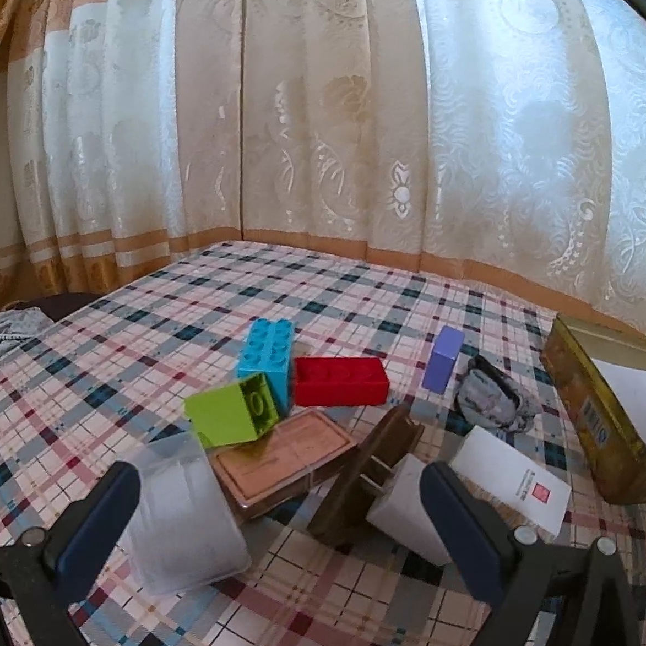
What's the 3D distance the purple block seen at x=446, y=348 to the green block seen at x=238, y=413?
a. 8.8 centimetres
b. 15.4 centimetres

b.

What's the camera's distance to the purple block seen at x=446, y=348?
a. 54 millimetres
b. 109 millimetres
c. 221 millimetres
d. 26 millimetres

c.

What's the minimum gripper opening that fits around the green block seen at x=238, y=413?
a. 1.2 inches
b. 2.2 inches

a.

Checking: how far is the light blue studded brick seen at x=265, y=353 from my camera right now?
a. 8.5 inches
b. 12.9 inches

a.

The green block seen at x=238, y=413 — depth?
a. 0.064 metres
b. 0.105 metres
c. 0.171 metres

c.

